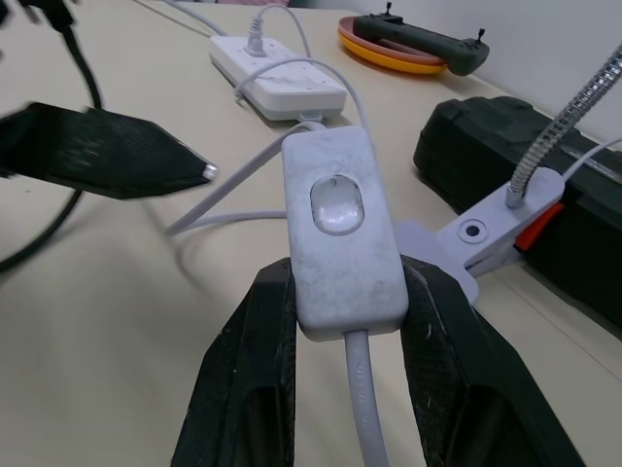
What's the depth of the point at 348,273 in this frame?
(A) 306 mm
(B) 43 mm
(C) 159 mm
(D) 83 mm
D
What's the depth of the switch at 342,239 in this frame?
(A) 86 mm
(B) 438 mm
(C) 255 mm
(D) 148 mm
A
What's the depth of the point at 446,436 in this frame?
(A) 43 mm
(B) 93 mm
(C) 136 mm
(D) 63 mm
D
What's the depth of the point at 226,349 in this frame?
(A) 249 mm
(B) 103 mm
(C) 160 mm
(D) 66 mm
D
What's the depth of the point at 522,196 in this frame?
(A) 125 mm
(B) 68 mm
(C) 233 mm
C
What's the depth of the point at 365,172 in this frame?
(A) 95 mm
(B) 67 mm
A
